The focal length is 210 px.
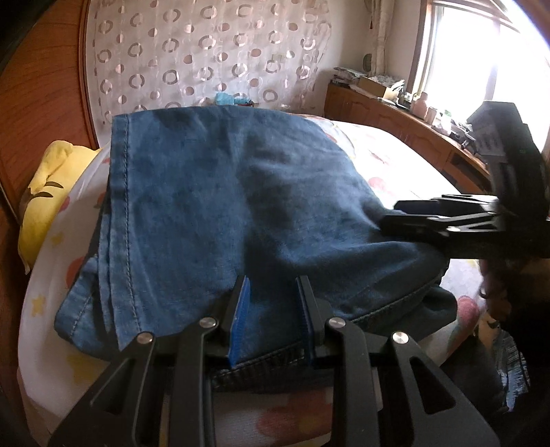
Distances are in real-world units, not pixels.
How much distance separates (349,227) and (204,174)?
0.400 feet

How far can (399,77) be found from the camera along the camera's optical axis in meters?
1.365

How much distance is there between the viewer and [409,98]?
1.319m

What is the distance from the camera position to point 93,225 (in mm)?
158

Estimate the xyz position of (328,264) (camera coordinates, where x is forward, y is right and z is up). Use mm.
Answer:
(129, 35, -23)

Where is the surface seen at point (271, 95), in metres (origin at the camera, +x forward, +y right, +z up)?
(1.775, -0.019, 1.298)

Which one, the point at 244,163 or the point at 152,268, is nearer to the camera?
the point at 152,268

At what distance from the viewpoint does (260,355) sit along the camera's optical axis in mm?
92

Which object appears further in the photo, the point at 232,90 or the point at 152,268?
the point at 232,90

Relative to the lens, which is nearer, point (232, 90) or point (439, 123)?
point (439, 123)

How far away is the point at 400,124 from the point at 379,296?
1.647 meters

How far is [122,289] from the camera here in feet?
0.312

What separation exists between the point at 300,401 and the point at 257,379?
0.102ft

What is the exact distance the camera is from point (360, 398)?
4.1cm

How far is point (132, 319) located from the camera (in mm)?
88

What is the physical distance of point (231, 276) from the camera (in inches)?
4.86

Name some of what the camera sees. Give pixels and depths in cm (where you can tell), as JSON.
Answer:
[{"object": "blue pants", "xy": [220, 213], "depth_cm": 14.9}, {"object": "yellow plush toy", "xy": [45, 203]}, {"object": "window", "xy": [481, 69]}]

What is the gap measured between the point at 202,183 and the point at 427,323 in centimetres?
20.1
